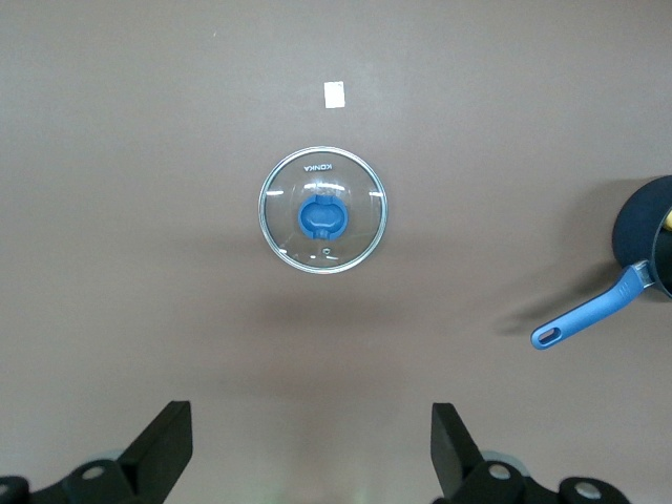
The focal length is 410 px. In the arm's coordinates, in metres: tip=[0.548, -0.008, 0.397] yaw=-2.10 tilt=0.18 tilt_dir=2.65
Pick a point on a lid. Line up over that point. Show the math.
Lid: pixel (322, 200)
Where the gripper would land: (328, 231)
Offset right in the picture ≈ -0.005 m
Offset up in the picture ≈ 0.038 m
Picture right, in the arm's axes = (cos(yaw), sin(yaw)) = (cos(-2.10), sin(-2.10)) = (-0.505, -0.863)
Picture up, in the arm's axes = (-sin(yaw), cos(yaw)) = (0.863, -0.505)
Move = offset right × picture right + offset up × picture up = -0.005 × (-0.505, -0.863) + 0.038 × (0.863, -0.505) = (0.035, -0.015) m
Goal = tip + move = (0.548, -0.008) + (0.035, -0.015) = (0.583, -0.023) m
Distance to move = √(0.035² + (-0.015)²) = 0.038 m
Lined up already (within 0.02 m)? 0.038 ≥ 0.02, so no
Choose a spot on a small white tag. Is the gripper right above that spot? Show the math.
Small white tag: pixel (334, 91)
Where the gripper would land: (328, 231)
Offset right in the picture ≈ 0.012 m
Offset up in the picture ≈ 0.168 m
Picture right, in the arm's axes = (cos(yaw), sin(yaw)) = (cos(-2.10), sin(-2.10)) = (-0.505, -0.863)
Picture up, in the arm's axes = (-sin(yaw), cos(yaw)) = (0.863, -0.505)
Move = offset right × picture right + offset up × picture up = 0.012 × (-0.505, -0.863) + 0.168 × (0.863, -0.505) = (0.139, -0.095) m
Goal = tip + move = (0.548, -0.008) + (0.139, -0.095) = (0.687, -0.103) m
Distance to move = √(0.139² + (-0.095)²) = 0.168 m
Lined up (within 0.02 m)? 0.168 ≥ 0.02, so no
